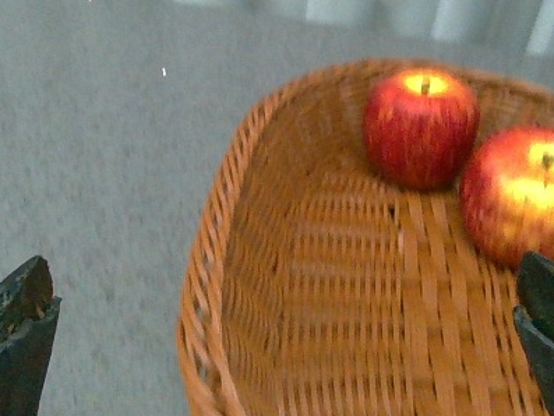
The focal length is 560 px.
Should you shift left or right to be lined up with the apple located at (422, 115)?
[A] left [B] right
B
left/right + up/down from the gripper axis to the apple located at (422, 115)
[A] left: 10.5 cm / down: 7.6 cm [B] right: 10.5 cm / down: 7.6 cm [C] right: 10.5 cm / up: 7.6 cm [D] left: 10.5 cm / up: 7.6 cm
B
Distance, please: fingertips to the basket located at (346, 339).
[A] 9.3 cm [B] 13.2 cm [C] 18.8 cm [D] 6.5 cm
C
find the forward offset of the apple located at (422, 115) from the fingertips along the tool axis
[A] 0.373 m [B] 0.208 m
B
